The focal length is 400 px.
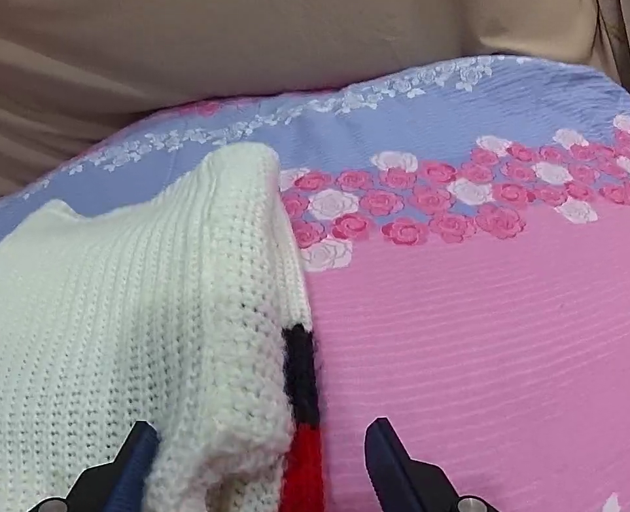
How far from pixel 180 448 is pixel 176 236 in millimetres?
96

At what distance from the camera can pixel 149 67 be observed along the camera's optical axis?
1.532 feet

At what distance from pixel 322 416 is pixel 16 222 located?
1.473ft

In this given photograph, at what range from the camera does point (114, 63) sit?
451 millimetres

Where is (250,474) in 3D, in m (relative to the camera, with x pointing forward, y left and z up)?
(0.108, 0.018, -0.065)

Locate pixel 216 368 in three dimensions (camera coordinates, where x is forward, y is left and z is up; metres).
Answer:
(0.116, 0.029, -0.033)

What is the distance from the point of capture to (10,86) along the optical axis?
44.5 cm

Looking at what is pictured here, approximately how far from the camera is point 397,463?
0.278 ft

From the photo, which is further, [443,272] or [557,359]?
[443,272]

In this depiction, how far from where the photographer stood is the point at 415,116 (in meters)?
0.378

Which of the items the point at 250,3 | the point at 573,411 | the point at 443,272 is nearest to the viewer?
the point at 573,411

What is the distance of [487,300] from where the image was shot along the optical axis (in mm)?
201

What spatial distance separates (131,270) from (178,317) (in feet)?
0.155

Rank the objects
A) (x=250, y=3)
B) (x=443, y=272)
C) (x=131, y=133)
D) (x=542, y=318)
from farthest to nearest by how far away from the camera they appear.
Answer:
(x=131, y=133) > (x=250, y=3) > (x=443, y=272) > (x=542, y=318)

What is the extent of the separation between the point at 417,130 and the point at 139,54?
1.174 ft

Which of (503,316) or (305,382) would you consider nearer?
(305,382)

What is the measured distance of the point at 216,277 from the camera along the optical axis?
0.141m

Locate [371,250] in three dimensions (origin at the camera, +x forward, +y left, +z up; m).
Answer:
(0.245, -0.034, 0.004)

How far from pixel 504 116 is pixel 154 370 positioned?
0.389 meters

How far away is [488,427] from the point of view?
0.485ft

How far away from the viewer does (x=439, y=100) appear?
1.291 feet

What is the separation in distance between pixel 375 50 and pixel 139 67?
0.996 ft

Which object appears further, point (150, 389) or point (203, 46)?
point (203, 46)
